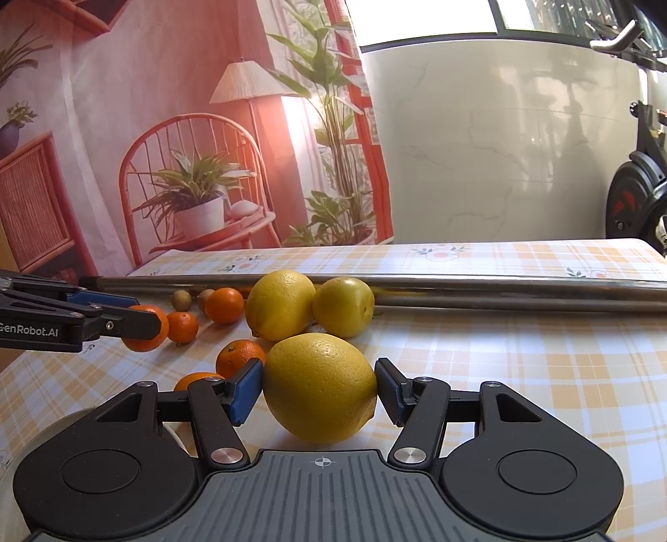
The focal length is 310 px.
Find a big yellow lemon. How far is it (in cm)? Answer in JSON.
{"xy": [320, 385], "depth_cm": 11.6}
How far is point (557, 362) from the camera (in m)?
0.16
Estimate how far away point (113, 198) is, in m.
0.62
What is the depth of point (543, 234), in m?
1.07
